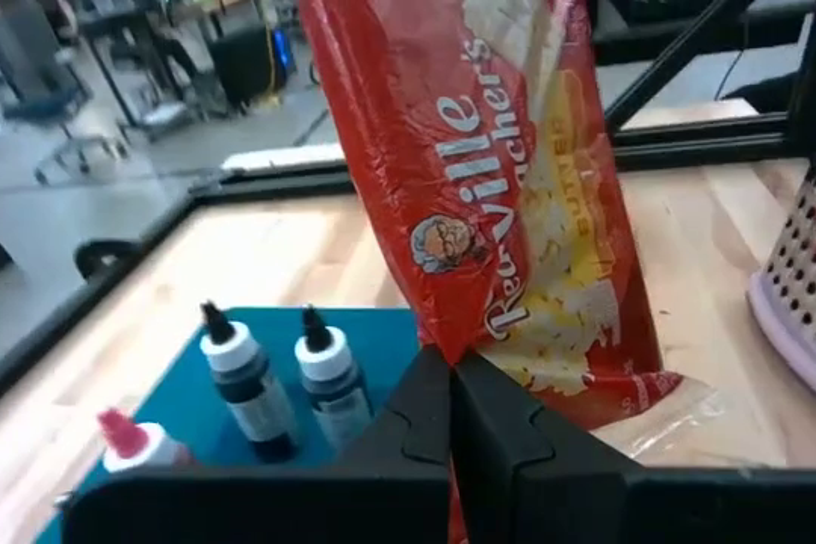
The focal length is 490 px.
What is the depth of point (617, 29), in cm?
77.4
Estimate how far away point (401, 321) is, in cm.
31.7
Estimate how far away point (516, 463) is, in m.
0.061
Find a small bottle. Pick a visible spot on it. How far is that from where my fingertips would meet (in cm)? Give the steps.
Where the fingertips would meet: pixel (448, 362), depth ≈ 11.0 cm
Small bottle: pixel (250, 387), depth ≈ 28.0 cm
Ahead = object depth - fingertip depth = 28.0 - 11.0 = 17.0 cm
Right of the fingertips ≈ -9.8 cm
Down from the fingertips ≈ 4.4 cm
Straight-line distance = √(ahead² + right² + down²) = √(17.0² + (-9.8)² + 4.4²) = 20.1 cm
